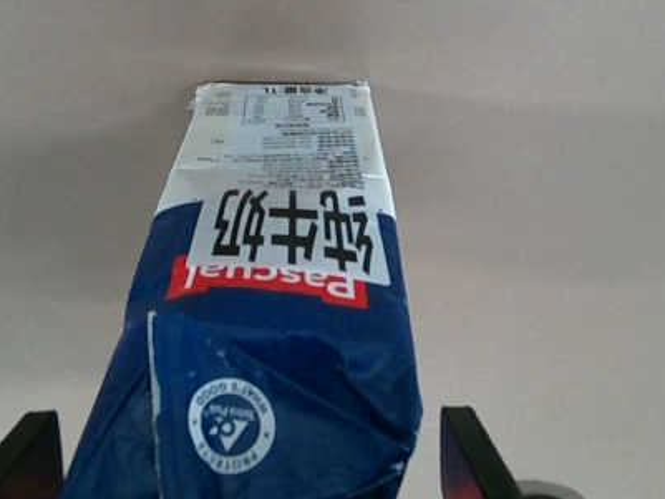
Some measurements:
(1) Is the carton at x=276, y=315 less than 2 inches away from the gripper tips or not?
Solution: yes
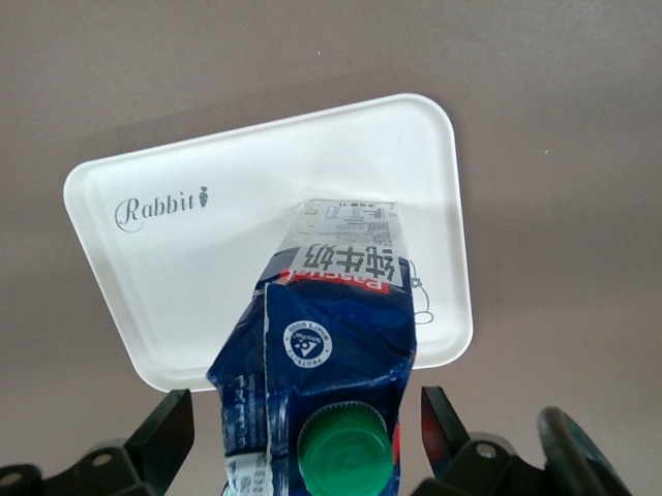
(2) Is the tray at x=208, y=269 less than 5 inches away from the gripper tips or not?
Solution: no
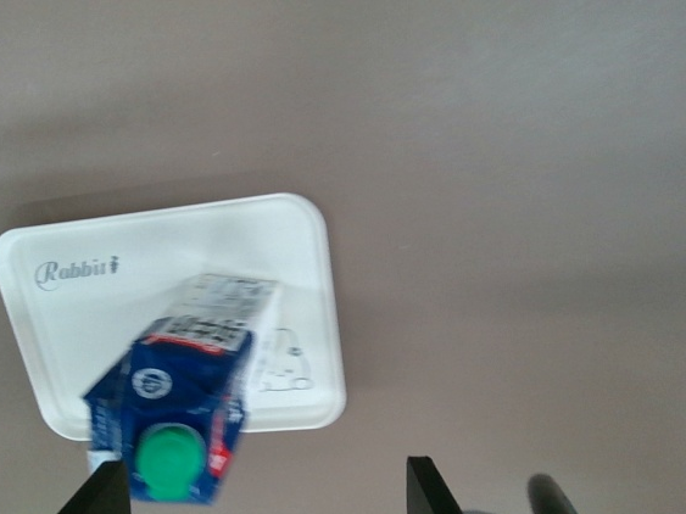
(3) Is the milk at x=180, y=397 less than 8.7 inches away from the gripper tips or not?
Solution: yes
